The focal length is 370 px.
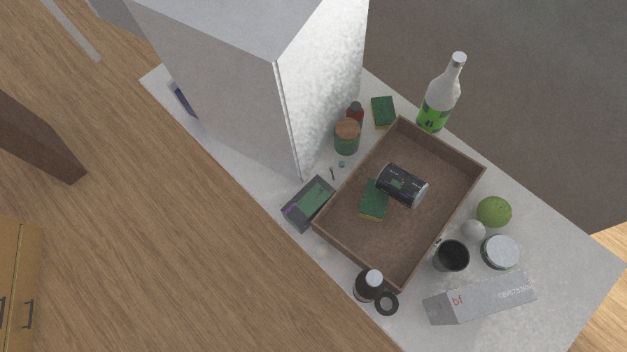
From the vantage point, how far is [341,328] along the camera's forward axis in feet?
5.024

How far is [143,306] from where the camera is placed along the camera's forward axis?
1.608m

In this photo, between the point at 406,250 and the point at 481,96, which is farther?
the point at 481,96

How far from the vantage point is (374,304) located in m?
0.870

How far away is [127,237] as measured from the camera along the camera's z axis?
5.683ft

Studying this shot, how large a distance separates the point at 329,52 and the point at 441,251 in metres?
0.545

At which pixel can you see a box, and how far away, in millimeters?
(307, 203), 901 millimeters

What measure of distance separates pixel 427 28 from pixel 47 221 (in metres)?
1.898

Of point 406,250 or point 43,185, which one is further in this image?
point 43,185

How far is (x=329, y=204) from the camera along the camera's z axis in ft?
3.017

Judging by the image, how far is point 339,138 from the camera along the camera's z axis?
95.3 centimetres

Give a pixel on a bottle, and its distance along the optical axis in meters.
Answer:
(368, 286), 0.700 meters

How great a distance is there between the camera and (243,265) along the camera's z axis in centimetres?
165.4

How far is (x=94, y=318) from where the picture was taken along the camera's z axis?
1598 millimetres

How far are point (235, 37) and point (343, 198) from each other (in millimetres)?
534

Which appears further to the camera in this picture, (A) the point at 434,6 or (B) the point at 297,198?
(A) the point at 434,6

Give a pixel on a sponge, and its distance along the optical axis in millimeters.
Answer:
(383, 112), 1045 millimeters

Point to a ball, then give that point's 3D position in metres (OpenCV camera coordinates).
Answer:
(472, 230), at (0.380, 0.131, 0.875)

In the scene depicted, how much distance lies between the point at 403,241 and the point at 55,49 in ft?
7.840

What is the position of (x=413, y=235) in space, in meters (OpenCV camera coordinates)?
(0.254, 0.152, 0.930)

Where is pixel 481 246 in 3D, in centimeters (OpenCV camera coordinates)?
(41.2, 17.5, 90.3)
